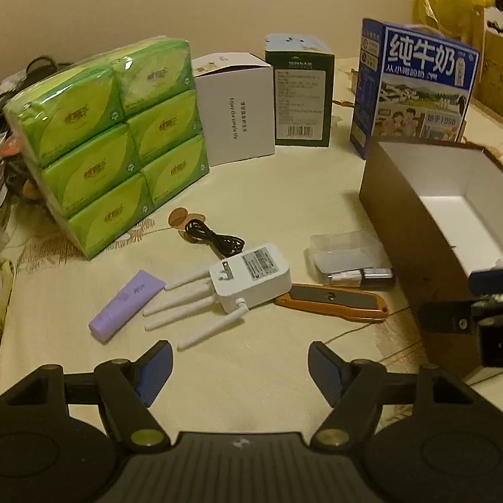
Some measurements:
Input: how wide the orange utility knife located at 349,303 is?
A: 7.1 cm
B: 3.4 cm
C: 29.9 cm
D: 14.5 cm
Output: B
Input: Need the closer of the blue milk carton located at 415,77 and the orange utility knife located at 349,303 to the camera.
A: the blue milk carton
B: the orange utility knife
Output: B
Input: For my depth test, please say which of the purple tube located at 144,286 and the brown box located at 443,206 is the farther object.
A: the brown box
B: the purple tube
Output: A
